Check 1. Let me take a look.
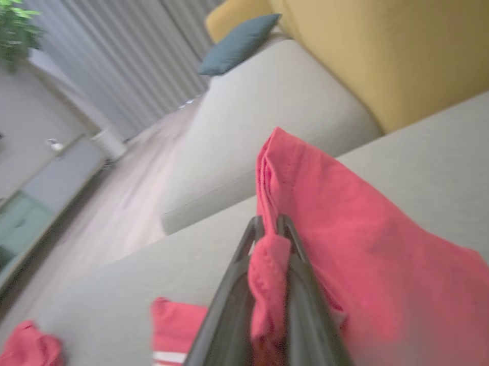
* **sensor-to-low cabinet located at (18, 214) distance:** 2.0 m.
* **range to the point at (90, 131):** 3.3 m.
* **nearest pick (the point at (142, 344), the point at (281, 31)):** The point at (142, 344).
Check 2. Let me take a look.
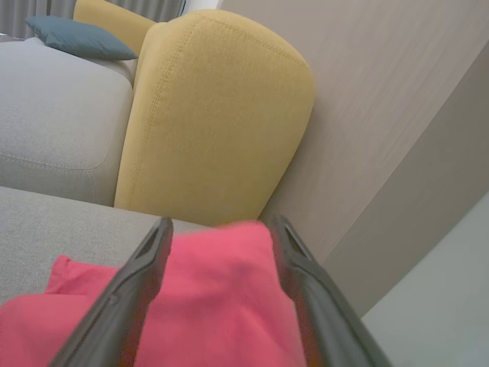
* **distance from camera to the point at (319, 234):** 0.4 m.
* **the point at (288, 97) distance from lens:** 0.4 m.
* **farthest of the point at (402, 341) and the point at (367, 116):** The point at (402, 341).
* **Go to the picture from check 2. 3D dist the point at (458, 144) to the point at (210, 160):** 0.4 m.
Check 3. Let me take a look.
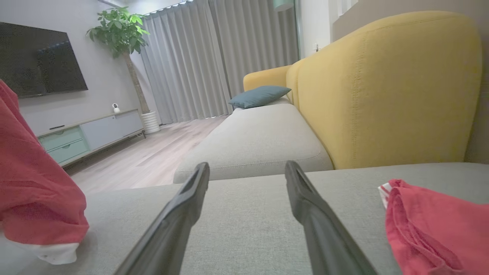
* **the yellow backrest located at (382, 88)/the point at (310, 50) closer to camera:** The yellow backrest located at (382, 88).
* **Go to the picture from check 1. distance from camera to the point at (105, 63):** 3.5 m.
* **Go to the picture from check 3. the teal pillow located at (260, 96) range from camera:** 1.7 m.
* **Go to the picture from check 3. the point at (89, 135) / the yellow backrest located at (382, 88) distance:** 2.7 m.
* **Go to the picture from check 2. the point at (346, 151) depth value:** 0.4 m.
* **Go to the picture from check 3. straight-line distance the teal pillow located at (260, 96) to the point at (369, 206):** 1.5 m.
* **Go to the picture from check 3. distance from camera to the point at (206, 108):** 3.9 m.
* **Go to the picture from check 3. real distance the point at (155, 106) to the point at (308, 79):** 3.8 m.
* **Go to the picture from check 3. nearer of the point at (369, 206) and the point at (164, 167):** The point at (369, 206).
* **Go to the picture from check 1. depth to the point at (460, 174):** 0.2 m.
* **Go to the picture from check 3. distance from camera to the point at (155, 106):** 4.0 m.
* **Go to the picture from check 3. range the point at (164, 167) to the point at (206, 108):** 2.5 m.
